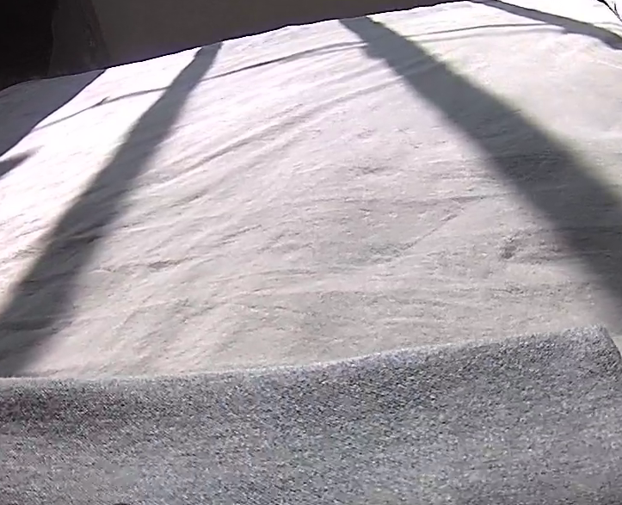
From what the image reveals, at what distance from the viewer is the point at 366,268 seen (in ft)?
1.042

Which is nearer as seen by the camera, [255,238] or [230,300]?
[230,300]

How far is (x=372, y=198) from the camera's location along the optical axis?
1.300ft

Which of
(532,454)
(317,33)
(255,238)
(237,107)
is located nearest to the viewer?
(532,454)

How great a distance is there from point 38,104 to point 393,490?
4.247 feet

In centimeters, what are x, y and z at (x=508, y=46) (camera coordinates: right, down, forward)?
(26.7, -27.6, 78.9)

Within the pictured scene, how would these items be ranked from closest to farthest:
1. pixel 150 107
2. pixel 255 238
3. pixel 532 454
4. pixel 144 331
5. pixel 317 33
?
pixel 532 454, pixel 144 331, pixel 255 238, pixel 150 107, pixel 317 33

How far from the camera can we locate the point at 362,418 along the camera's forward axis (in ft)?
0.574

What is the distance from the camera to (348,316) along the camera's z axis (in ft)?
0.922

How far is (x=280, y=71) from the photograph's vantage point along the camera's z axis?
88.2cm

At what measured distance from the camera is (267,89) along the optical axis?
2.549 feet

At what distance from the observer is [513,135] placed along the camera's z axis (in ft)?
1.517

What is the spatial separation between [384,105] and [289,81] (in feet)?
0.766

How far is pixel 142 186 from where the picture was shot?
0.521 metres

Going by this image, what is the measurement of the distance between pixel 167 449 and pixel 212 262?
0.187 meters

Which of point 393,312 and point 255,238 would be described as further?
point 255,238

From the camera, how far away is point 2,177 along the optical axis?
27.58 inches

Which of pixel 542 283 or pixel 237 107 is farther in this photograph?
pixel 237 107

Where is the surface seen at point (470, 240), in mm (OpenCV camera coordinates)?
(83, -8, 328)

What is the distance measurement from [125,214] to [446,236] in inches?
9.78

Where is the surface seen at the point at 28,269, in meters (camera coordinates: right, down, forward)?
(-0.195, 0.008, 0.415)

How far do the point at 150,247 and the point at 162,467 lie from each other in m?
0.243

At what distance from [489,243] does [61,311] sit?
23.7 cm
